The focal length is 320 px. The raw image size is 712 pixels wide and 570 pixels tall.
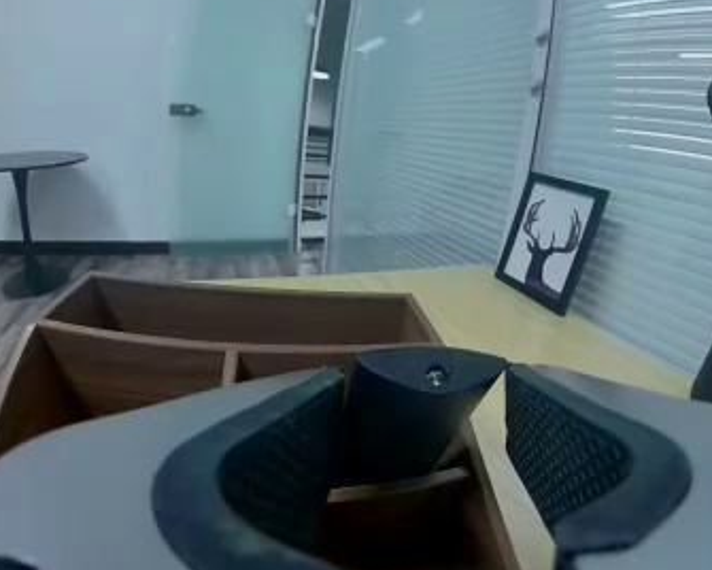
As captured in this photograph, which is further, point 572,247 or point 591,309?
point 591,309

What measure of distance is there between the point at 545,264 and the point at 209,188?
7.446ft

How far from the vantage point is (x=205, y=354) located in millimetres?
146

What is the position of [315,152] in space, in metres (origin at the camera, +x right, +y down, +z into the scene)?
(-0.336, -0.992, 2.329)

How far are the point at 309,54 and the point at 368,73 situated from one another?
1.26 m

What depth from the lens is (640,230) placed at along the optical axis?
35.9 cm

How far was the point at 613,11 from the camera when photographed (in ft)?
0.93

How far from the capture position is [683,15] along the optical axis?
0.19 meters

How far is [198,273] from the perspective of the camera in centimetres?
215.4

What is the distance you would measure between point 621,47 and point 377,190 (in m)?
0.86

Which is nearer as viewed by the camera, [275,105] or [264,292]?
[264,292]

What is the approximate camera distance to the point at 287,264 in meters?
2.43

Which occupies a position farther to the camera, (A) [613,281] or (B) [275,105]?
(B) [275,105]

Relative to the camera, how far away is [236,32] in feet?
5.70

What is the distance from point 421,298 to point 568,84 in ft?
1.50

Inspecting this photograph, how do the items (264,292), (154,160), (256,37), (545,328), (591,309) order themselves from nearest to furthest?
1. (264,292)
2. (545,328)
3. (591,309)
4. (256,37)
5. (154,160)

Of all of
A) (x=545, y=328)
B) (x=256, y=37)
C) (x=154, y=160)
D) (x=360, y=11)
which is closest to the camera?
(x=545, y=328)

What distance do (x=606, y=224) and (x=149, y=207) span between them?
255.0 cm

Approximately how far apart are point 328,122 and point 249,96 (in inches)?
23.74

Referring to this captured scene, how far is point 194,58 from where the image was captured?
174.4cm

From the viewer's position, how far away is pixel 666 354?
13.83 inches

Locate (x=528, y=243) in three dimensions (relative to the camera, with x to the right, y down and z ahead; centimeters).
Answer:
(29.5, -6.3, 50.0)

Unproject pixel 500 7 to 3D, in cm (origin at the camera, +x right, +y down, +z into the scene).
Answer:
(28.5, -58.1, 46.5)
